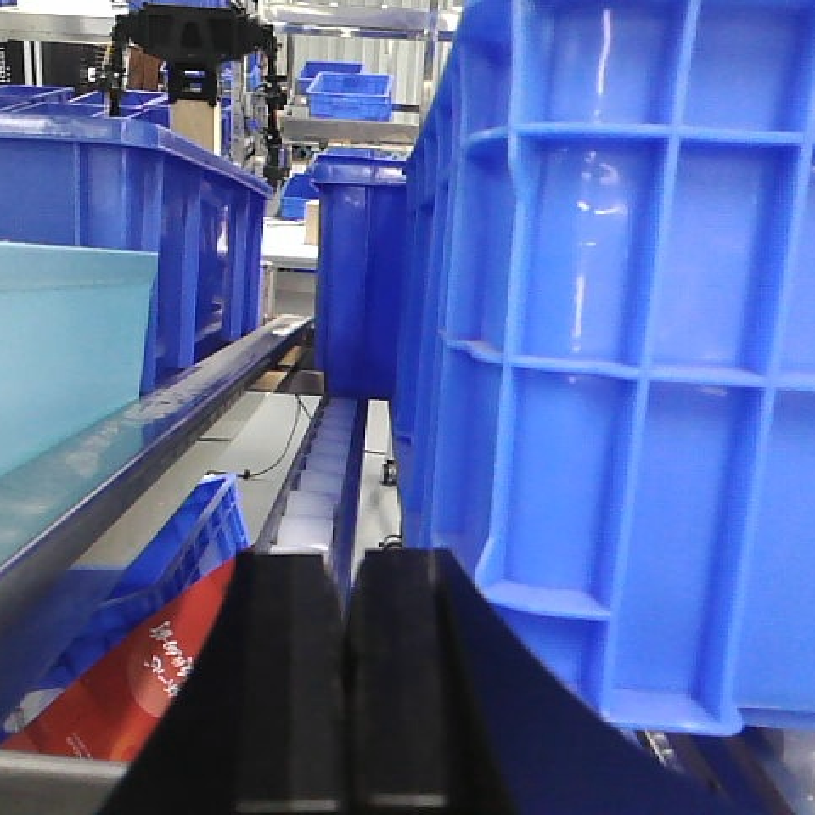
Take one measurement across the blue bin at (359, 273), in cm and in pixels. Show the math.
Real size ~ 19.1 cm
Opposite edges: (359, 153), (359, 398)
Apparent size = 398 - 153 = 245 px
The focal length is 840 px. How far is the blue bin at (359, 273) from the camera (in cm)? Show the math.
Distance from the camera = focal length * real size / apparent size = 840 * 19.1 / 245 = 65.5 cm
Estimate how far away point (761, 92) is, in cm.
18.2
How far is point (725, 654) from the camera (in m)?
0.20
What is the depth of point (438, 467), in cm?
24.5
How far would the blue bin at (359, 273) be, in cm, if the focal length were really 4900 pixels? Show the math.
Distance from the camera = focal length * real size / apparent size = 4900 * 19.1 / 245 = 382.0 cm
